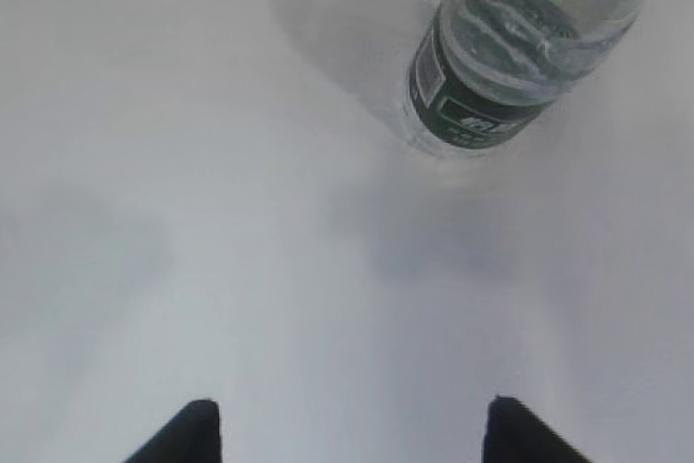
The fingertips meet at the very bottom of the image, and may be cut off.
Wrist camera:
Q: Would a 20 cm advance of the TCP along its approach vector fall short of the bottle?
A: No
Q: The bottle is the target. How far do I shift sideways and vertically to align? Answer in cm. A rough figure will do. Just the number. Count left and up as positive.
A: [-5, 7]
